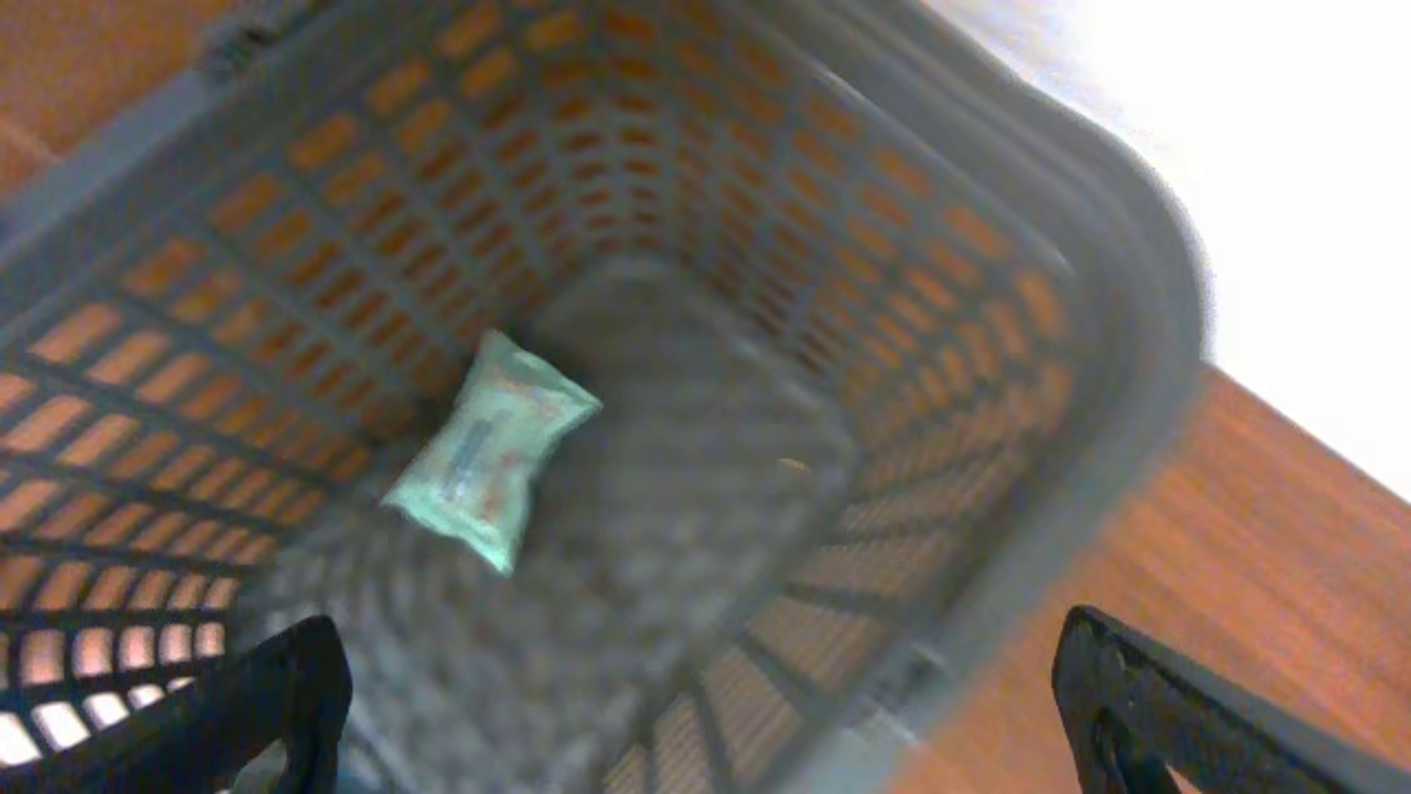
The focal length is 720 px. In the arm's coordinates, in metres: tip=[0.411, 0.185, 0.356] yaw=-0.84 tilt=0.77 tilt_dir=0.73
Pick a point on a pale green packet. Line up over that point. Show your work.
Pale green packet: pixel (464, 486)
Going straight down, the gripper lands at: (703, 635)
Offset right in the image ≈ -0.134 m
Offset up in the image ≈ 0.077 m
Image right, in the arm's axes = (cos(yaw), sin(yaw)) = (cos(-0.84), sin(-0.84)) = (0.667, -0.745)
Image up, in the arm's axes = (-sin(yaw), cos(yaw)) = (0.745, 0.667)
Move = offset right * image right + offset up * image up = -0.134 * (0.667, -0.745) + 0.077 * (0.745, 0.667) = (-0.032, 0.151) m
Target = tip + move = (0.411, 0.185) + (-0.032, 0.151) = (0.379, 0.336) m
Distance to move = sqrt((-0.032)^2 + 0.151^2) = 0.154 m
Lined up to begin with (within 0.02 m)? 0.154 >= 0.02, so no
